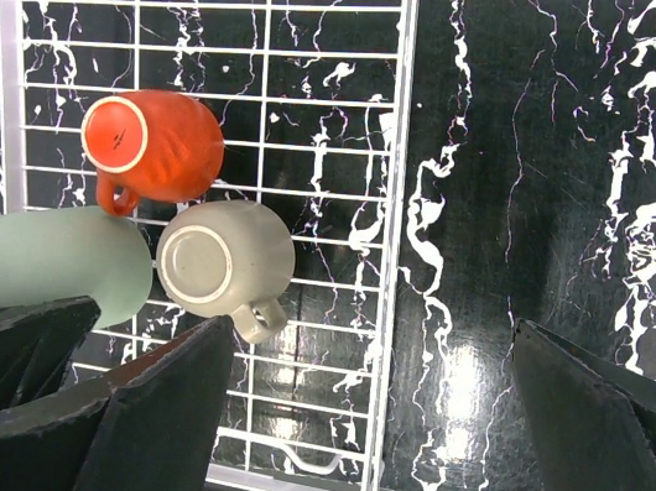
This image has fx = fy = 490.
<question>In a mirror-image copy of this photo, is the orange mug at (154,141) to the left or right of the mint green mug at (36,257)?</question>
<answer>Left</answer>
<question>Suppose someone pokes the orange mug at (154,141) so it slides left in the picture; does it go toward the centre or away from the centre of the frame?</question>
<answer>Away from the centre</answer>
